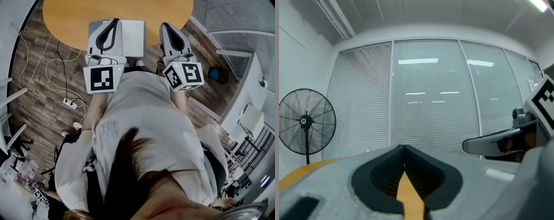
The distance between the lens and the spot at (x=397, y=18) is 129.0 centimeters.
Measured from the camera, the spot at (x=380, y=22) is 126.5 centimeters away.
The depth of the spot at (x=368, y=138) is 97.5 centimeters.
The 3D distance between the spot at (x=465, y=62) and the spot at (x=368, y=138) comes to 167.5 centimeters.
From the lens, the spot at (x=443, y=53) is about 119.6 centimeters away.
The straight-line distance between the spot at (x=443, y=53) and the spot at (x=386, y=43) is 93.2 centimeters.
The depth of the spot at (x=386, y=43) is 120.0 centimeters.
